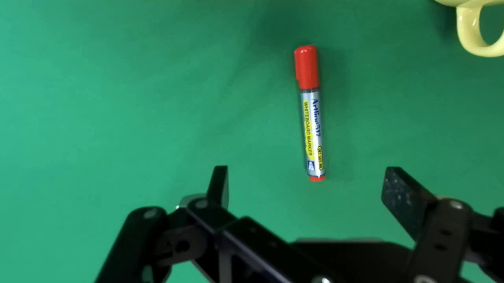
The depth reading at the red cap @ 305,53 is 25 centimeters.
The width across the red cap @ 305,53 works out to 2 centimeters.
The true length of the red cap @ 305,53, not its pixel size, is 4 centimeters.
